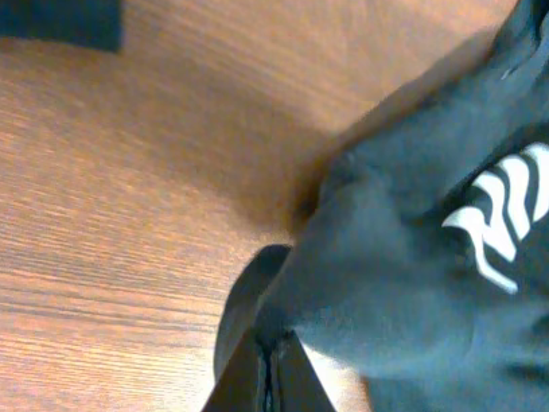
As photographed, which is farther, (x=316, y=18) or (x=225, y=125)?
(x=316, y=18)

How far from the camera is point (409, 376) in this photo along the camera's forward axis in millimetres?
317

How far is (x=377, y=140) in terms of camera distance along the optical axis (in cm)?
31.1

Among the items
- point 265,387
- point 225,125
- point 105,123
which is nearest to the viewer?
point 265,387

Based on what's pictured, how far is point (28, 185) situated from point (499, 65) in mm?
350

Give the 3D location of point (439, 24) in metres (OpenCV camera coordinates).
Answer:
(0.130, -0.143, 0.340)

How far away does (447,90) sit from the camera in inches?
13.33

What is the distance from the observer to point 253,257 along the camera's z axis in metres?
0.287

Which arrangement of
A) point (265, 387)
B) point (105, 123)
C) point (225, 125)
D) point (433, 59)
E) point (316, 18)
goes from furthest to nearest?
point (433, 59), point (316, 18), point (225, 125), point (105, 123), point (265, 387)

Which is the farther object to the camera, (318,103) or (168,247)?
(318,103)

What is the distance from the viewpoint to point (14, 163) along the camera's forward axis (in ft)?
0.760

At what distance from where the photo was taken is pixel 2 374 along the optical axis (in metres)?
0.233

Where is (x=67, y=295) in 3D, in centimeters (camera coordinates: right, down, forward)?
(-11.5, 5.0, 24.4)

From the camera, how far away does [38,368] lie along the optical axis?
9.43 inches

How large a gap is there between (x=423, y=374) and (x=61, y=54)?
317 millimetres

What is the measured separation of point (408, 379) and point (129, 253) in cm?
21.6

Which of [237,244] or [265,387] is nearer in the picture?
[265,387]

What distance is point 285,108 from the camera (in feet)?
0.959

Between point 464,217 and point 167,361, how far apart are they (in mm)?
228

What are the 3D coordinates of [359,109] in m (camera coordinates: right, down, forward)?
(0.062, -0.070, 0.315)

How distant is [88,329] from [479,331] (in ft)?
0.899

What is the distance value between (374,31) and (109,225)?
229 mm

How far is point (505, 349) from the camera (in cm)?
34.2
